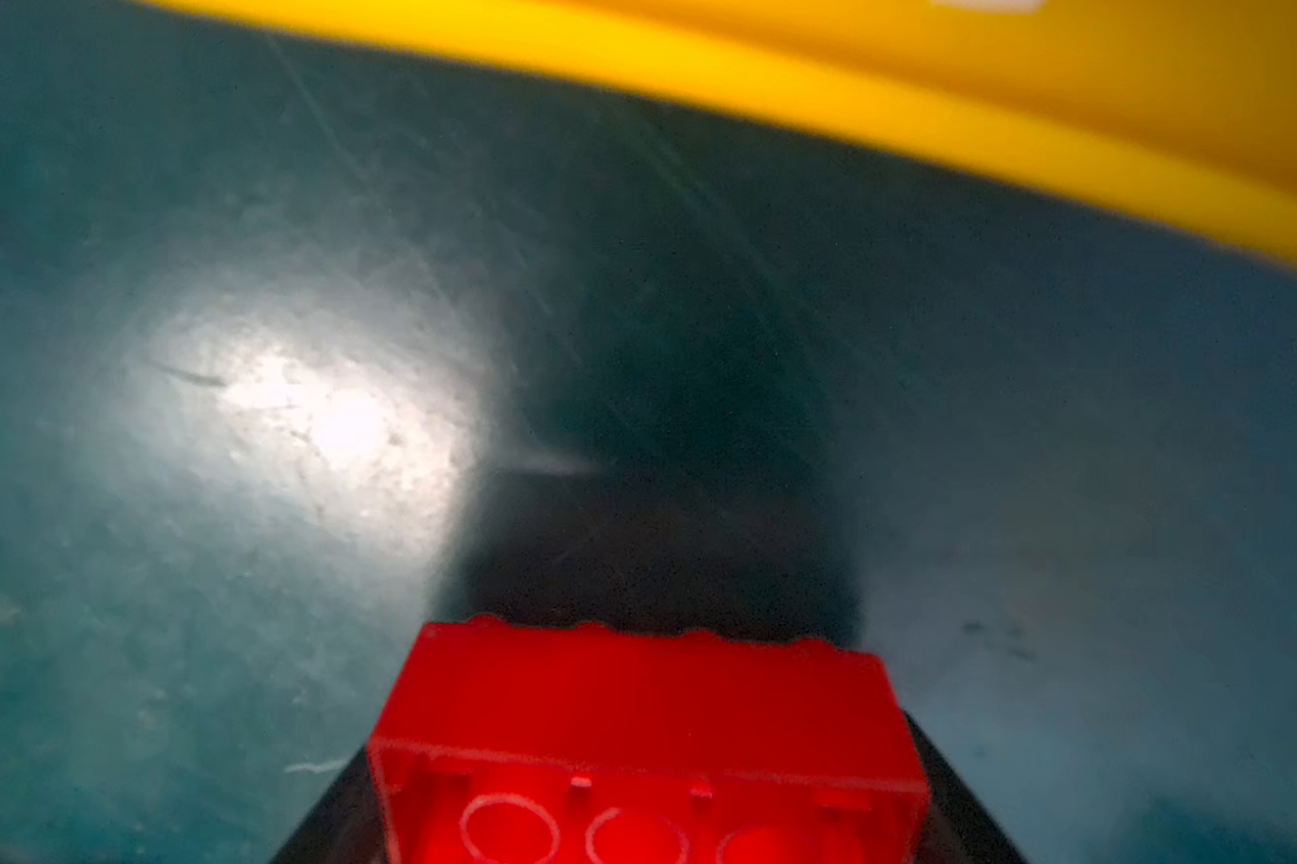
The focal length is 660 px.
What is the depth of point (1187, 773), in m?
0.10
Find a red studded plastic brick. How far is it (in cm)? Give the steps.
Location: (655, 804)
Edge pixels: (376, 782), (920, 819)
Span in pixels = sqrt((920 - 376)^2 + (819 - 782)^2) = 545 px
Actual span: about 6.2 cm
Depth = focal length * actual span / span in pixels = 660 * 6.2 / 545 = 7.5 cm
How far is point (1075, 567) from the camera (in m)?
0.09
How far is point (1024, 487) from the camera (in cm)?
8.8
